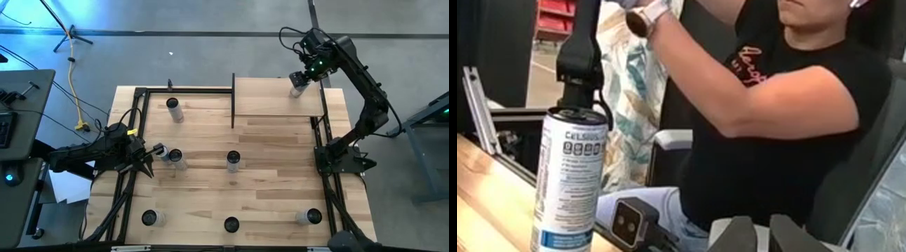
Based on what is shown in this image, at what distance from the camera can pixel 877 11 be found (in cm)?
69.0

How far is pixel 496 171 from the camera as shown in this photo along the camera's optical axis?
2.116ft

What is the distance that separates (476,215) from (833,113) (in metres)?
0.492

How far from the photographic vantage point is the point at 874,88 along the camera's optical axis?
66.9cm

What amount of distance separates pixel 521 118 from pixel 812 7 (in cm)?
51.8

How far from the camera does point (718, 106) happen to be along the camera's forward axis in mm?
628

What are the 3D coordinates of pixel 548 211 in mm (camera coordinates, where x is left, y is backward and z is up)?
(122, -418, -79)

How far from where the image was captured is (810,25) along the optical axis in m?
0.700

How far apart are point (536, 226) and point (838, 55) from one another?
20.08 inches

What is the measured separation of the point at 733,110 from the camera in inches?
24.82

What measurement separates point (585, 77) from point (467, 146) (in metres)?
0.384

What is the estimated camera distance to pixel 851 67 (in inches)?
26.58

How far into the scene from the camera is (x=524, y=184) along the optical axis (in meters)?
0.622

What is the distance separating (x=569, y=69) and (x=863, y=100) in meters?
0.450

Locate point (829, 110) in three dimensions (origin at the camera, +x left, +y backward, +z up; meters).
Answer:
(-0.220, -0.649, 0.022)

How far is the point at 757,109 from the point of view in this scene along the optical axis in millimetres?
639

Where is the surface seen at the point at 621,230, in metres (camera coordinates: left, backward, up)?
(0.067, -0.505, -0.119)

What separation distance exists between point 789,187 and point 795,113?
15.4 centimetres
